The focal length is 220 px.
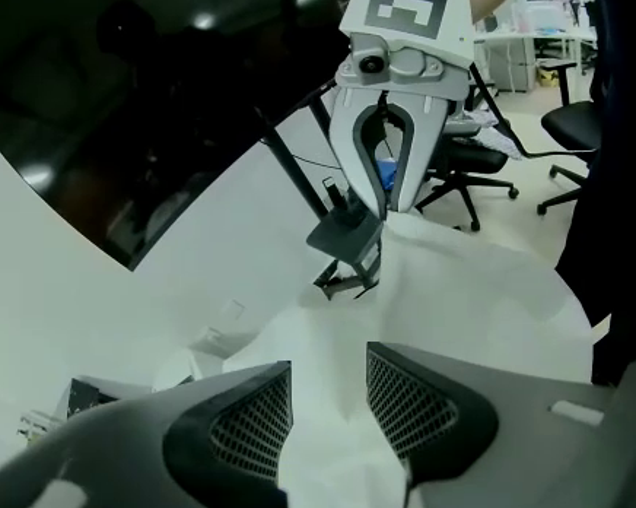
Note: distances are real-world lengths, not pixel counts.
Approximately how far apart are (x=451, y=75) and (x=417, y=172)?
82 millimetres

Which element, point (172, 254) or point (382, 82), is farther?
point (172, 254)

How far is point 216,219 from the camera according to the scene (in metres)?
0.860

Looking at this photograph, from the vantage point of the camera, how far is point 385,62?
11.8 centimetres

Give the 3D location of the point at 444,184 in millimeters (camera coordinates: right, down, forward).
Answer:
(784, -426, 1210)

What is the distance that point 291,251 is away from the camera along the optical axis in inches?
44.30

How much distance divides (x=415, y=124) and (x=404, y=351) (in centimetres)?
15.2

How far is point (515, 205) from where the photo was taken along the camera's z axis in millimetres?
1029

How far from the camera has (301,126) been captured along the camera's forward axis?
2.952 ft

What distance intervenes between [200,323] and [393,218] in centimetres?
108.7

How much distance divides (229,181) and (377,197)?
82.2 centimetres

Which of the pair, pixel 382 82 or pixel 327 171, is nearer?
pixel 382 82

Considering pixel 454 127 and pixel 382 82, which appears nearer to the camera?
pixel 382 82

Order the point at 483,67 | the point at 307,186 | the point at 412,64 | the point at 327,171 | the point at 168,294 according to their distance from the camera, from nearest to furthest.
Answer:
the point at 412,64, the point at 307,186, the point at 168,294, the point at 327,171, the point at 483,67

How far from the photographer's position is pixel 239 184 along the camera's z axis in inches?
33.91

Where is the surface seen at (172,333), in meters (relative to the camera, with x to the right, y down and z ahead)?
(-0.678, 0.378, 0.910)

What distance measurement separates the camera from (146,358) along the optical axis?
865 millimetres

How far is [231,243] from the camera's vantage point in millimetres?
935

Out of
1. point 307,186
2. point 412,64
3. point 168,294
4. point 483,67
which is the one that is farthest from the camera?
point 483,67

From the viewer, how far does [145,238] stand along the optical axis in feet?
1.219

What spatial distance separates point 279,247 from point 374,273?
20.09 inches

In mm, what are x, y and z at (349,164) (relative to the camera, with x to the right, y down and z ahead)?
(24, -71, 164)

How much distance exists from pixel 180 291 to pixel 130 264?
570 mm
